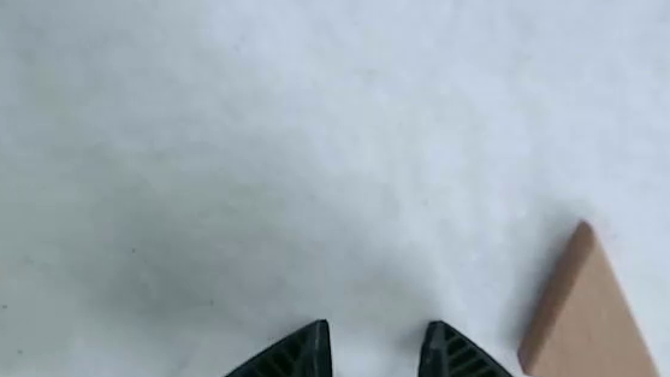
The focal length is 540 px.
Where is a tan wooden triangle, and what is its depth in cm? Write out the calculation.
Pixel: (591, 320)
Edge pixels: (520, 362), (631, 312)
Apparent span = sqrt((631 - 520)**2 + (362 - 312)**2) = 122 px
Actual span ~ 2.4 cm
Distance from the camera = focal length * actual span / apparent span = 540 * 2.4 / 122 = 10.6 cm
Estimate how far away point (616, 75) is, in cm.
9.5
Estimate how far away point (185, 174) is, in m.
0.11
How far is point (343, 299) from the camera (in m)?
0.12
